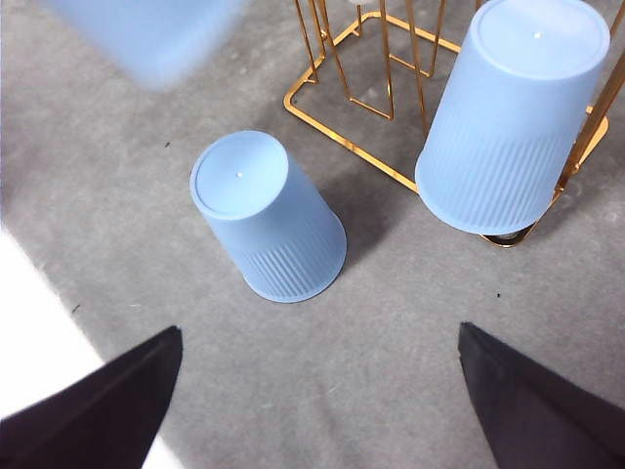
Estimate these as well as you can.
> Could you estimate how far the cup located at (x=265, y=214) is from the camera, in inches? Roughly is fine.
roughly 9 in
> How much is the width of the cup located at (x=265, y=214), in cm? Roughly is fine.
roughly 6 cm
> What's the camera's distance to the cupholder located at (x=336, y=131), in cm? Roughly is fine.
roughly 36 cm
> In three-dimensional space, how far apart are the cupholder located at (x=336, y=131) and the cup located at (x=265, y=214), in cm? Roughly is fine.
roughly 16 cm
